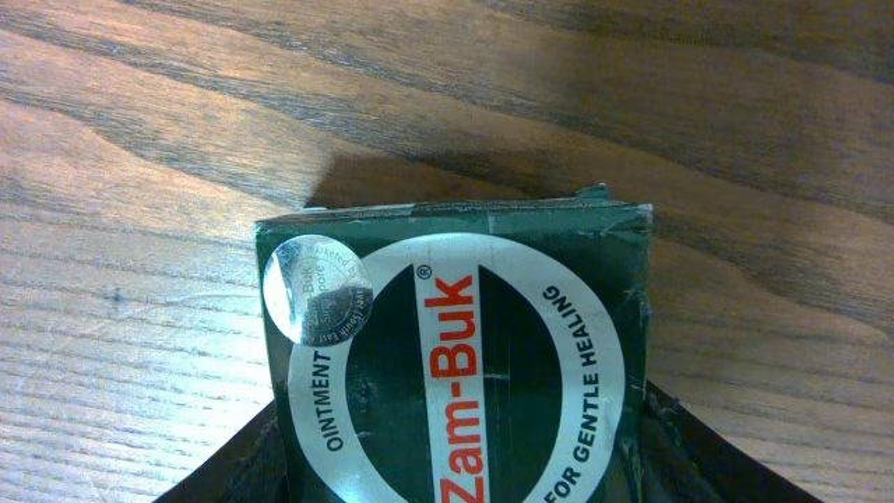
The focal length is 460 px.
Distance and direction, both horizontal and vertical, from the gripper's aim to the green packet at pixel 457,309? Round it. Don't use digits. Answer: right by zero centimetres, then up by three centimetres
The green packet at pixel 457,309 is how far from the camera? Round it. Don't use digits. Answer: seven centimetres
